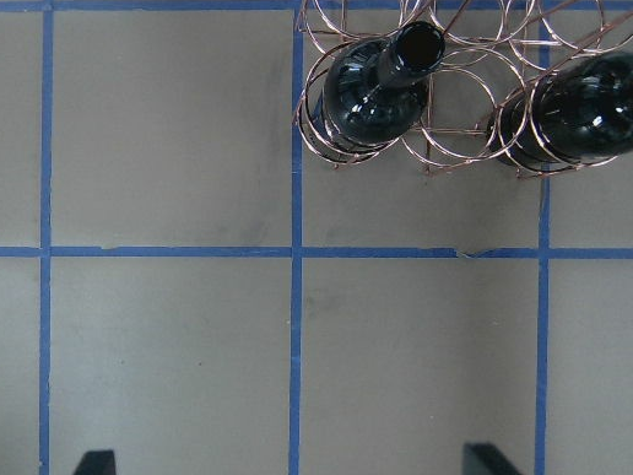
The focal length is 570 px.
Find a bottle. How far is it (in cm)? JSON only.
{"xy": [375, 90], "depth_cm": 35.5}
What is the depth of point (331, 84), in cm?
39.0
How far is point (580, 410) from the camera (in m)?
0.546
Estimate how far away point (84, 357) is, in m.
0.552
